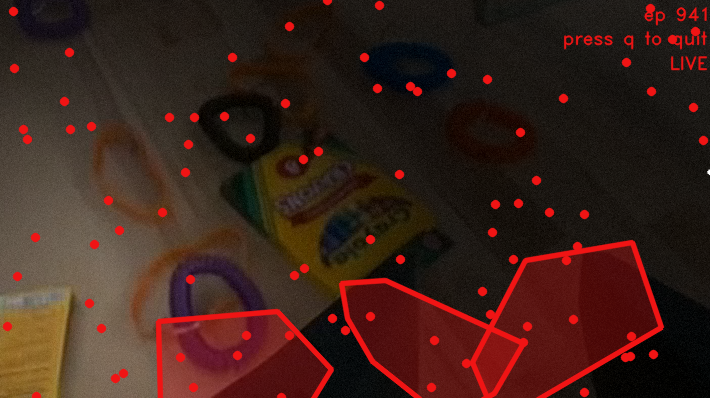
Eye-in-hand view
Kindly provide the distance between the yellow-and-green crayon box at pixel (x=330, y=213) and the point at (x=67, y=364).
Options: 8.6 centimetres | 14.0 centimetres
14.0 centimetres
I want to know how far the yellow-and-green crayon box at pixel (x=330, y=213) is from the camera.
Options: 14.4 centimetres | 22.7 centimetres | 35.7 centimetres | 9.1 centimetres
35.7 centimetres
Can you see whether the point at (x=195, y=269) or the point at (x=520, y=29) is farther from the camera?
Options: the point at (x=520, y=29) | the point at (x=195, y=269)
the point at (x=520, y=29)
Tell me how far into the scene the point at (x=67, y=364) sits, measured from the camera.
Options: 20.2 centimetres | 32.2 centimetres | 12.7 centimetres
32.2 centimetres
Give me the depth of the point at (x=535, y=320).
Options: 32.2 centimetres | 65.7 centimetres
32.2 centimetres
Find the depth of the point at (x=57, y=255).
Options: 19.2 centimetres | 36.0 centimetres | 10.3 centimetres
36.0 centimetres
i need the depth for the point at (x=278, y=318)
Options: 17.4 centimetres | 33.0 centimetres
33.0 centimetres
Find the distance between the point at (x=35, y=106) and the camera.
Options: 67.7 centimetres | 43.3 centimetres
43.3 centimetres
